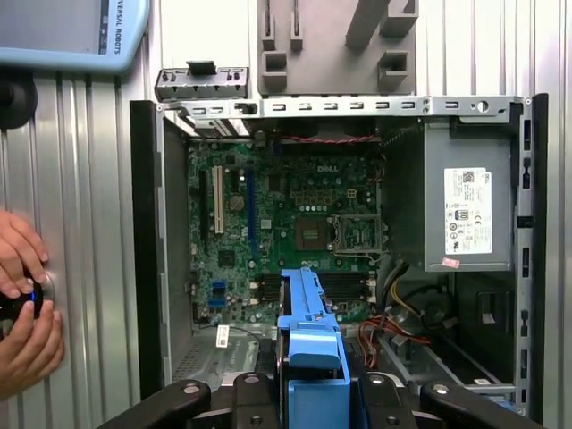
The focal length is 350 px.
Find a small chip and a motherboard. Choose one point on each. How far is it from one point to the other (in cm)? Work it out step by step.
Small chip: pixel (227, 258), depth ≈ 46.3 cm
Motherboard: pixel (274, 207), depth ≈ 46.2 cm
Gap across the image ≈ 9.1 cm
Depth gap = 46.3 - 46.2 = 0.1 cm
Total distance = sqrt(gap across the image^2 + depth gap^2) = sqrt(9.1^2 + 0.1^2) = 9.1 cm
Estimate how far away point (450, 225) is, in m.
0.318
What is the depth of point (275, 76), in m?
0.429
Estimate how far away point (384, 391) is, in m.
0.105
